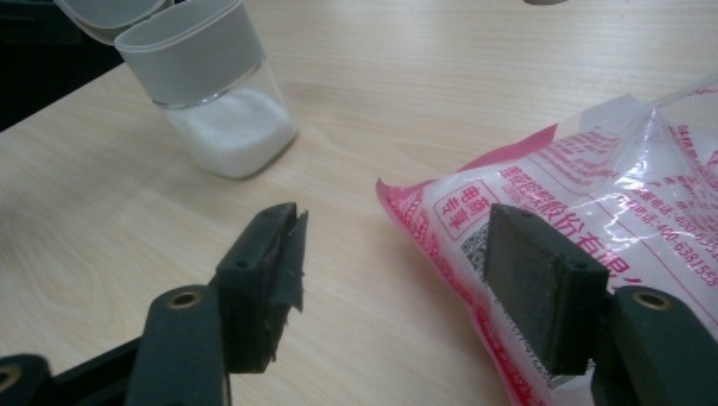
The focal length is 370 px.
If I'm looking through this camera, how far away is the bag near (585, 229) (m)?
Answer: About 0.116 m.
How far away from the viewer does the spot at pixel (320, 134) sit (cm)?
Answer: About 29.2 cm.
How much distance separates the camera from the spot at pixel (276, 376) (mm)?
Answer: About 167 mm.
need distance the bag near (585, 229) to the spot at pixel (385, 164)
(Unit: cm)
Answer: About 14.7 cm.
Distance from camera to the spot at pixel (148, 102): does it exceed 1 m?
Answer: No.
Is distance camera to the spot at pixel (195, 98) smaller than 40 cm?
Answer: Yes.
